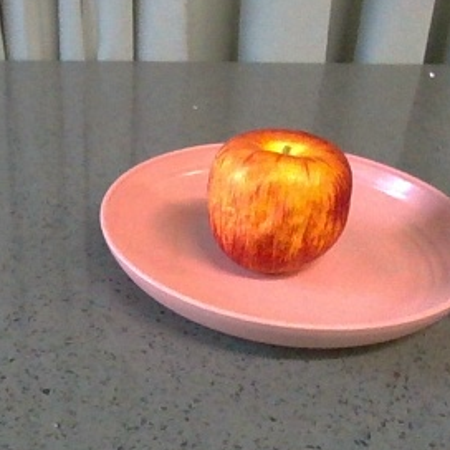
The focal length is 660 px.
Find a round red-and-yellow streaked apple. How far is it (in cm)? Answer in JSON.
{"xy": [282, 184], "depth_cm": 29.3}
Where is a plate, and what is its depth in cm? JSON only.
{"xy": [411, 255], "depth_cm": 34.5}
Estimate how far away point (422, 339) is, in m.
0.292
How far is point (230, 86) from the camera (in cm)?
64.3
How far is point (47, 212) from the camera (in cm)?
40.1
